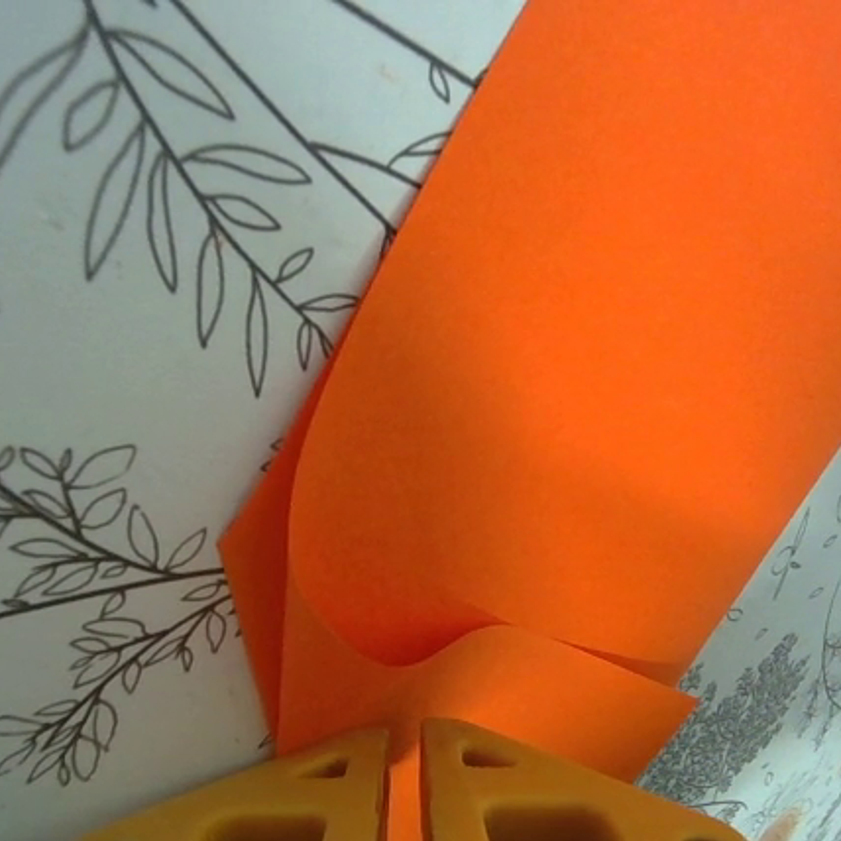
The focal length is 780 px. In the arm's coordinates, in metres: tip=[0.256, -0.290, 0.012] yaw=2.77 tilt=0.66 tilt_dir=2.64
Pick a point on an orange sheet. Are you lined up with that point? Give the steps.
Orange sheet: at (696, 217)
Spot straight below the gripper: (389, 744)
Error right in the image ≈ 0.042 m
Error up in the image ≈ 0.058 m
Image right, in the arm's axes = (cos(yaw), sin(yaw)) = (cos(2.77), sin(2.77)) = (-0.932, 0.363)
Image up, in the arm's axes = (-sin(yaw), cos(yaw)) = (-0.363, -0.932)
Move = error right × image right + error up × image up = 0.042 × (-0.932, 0.363) + 0.058 × (-0.363, -0.932) = (-0.060, -0.039) m
Goal = tip + move = (0.256, -0.290) + (-0.060, -0.039) = (0.196, -0.329) m
Length of the move = √((-0.060)² + (-0.039)²) = 0.072 m
Lined up (within 0.02 m)? 0.072 ≥ 0.02, so no
